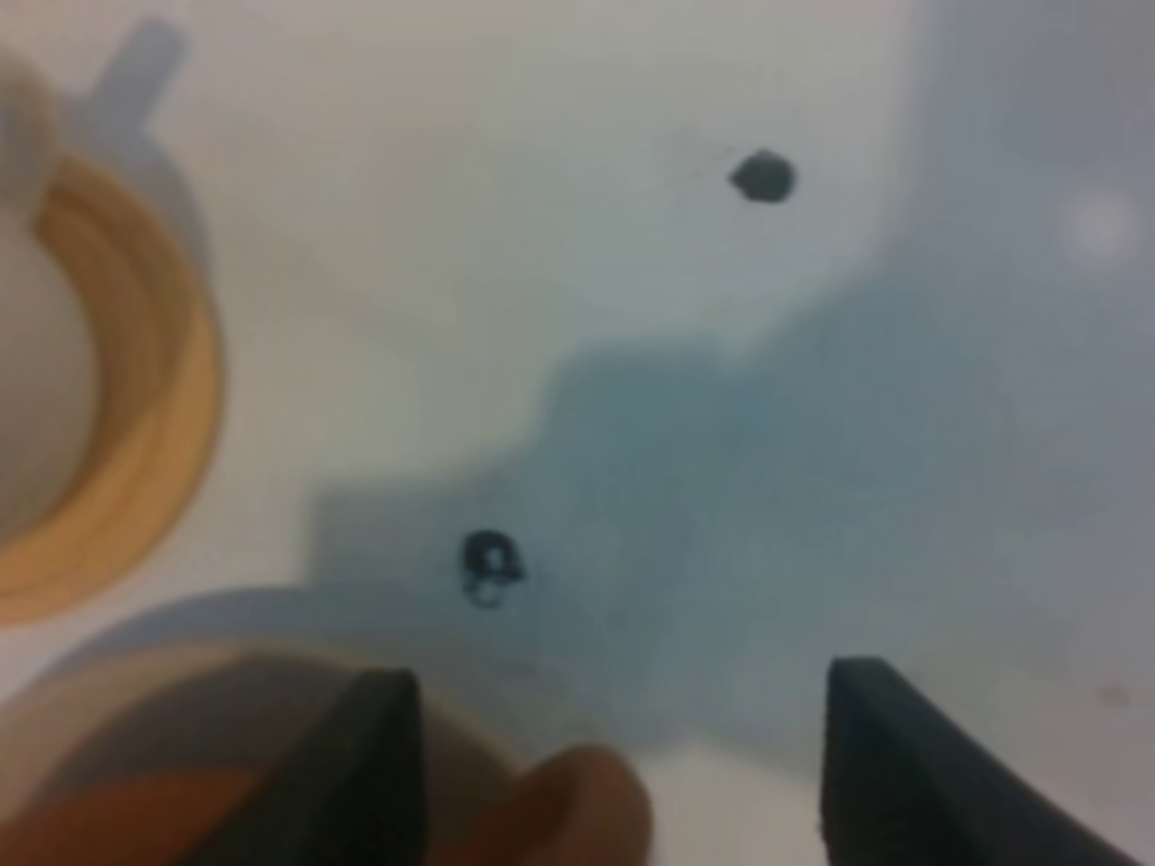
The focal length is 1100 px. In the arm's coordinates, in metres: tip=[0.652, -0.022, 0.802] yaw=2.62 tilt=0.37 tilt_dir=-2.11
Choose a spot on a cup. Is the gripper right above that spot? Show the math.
Cup: pixel (49, 377)
Where the gripper would land: (586, 631)
Error right in the picture ≈ -0.068 m
Error up in the picture ≈ 0.037 m
Picture right, in the arm's axes = (cos(yaw), sin(yaw)) = (cos(2.62), sin(2.62)) = (-0.867, 0.498)
Picture up, in the arm's axes = (-sin(yaw), cos(yaw)) = (-0.498, -0.867)
Move = error right × picture right + error up × picture up = -0.068 × (-0.867, 0.498) + 0.037 × (-0.498, -0.867) = (0.041, -0.066) m
New position = tip + move = (0.652, -0.022) + (0.041, -0.066) = (0.693, -0.088) m
Distance to move = √(0.041² + (-0.066)²) = 0.078 m
Lined up (within 0.02 m)? 0.078 ≥ 0.02, so no
